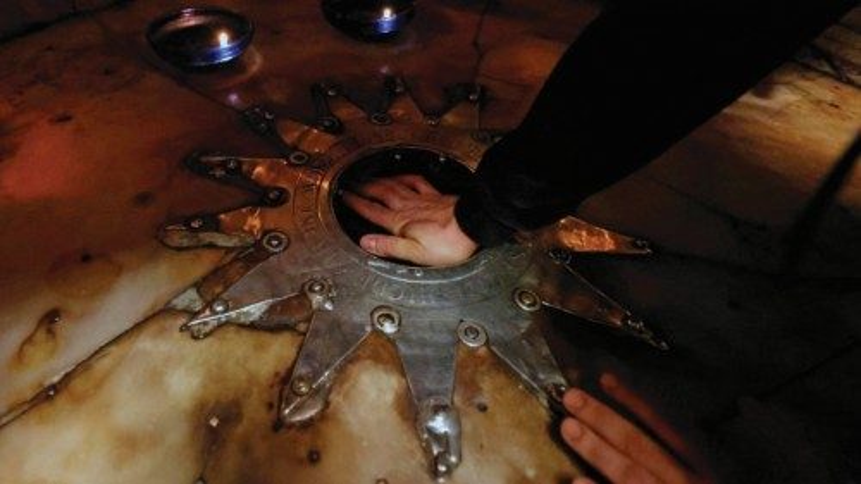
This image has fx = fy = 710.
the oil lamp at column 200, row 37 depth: 0.927 m
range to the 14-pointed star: 0.711 m
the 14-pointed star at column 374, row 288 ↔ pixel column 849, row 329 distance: 0.509 m
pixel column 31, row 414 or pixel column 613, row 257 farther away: Pixel column 613, row 257
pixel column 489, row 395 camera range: 0.672 m
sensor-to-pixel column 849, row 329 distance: 0.755 m
